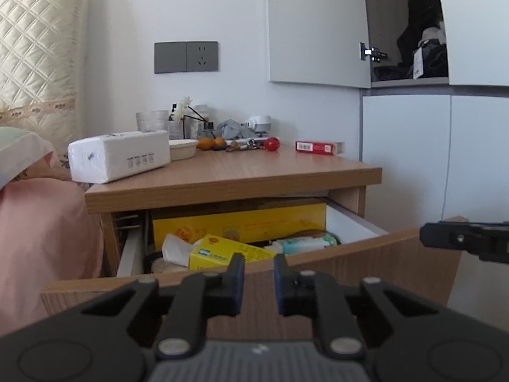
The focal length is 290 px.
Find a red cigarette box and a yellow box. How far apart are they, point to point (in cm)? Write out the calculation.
Red cigarette box: at (303, 146), depth ~ 56.8 cm
Yellow box: at (248, 226), depth ~ 42.4 cm
Offset in the image plane ~ 17.2 cm
Depth offset = 56.8 - 42.4 = 14.4 cm
Total distance = sqrt(offset in the image plane**2 + depth offset**2) = sqrt(17.2**2 + 14.4**2) = 22.4 cm
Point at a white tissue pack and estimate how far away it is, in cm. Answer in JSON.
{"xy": [103, 159], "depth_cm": 32.4}
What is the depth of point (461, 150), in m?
0.570
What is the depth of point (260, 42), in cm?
75.8
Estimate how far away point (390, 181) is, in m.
0.828
